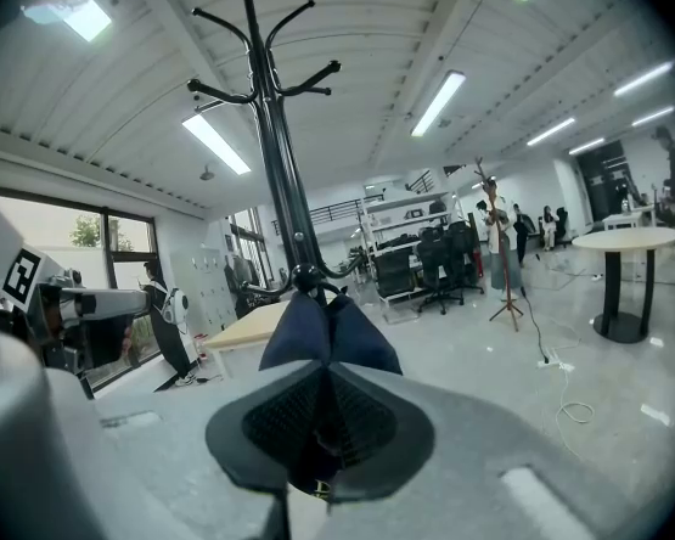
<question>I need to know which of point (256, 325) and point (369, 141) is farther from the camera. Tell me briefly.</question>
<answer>Of point (256, 325) and point (369, 141), the one sitting further away is point (369, 141).</answer>
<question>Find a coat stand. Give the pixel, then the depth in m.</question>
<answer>(277, 163), 0.25 meters</answer>
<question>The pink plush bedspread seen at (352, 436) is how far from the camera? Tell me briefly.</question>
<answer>I can't answer that: there isn't a pink plush bedspread in the photo.</answer>
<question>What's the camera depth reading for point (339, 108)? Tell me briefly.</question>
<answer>Point (339, 108) lies at roughly 1.86 meters from the camera.</answer>
